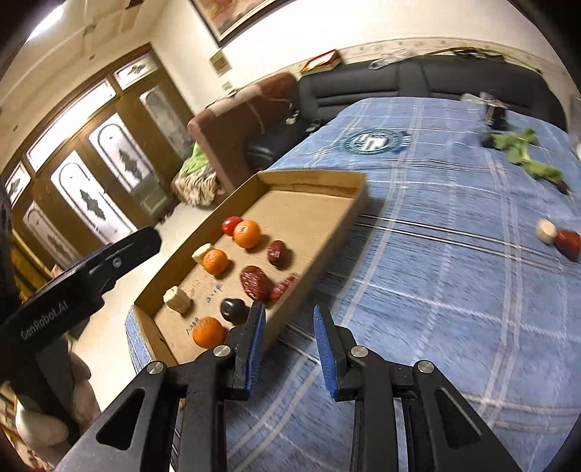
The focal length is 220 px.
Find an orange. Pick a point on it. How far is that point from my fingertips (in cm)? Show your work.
Where the fingertips would meet: at (288, 312), depth ~ 12.9 cm
Orange: at (247, 231), depth ~ 26.8 cm
Forward = object depth - fingertip depth = 26.8 - 12.9 = 13.9 cm
Right of the fingertips ~ -4.9 cm
Down from the fingertips ~ -6.0 cm
Straight-line distance = sqrt(forward**2 + right**2 + down**2) = sqrt(13.9**2 + (-4.9)**2 + (-6.0)**2) = 15.9 cm
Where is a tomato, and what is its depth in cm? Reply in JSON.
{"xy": [228, 225], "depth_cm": 30.3}
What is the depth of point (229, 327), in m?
0.21
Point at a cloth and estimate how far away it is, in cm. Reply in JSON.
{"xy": [442, 272], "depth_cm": 16.8}
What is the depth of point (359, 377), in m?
0.07
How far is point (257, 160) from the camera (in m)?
1.43
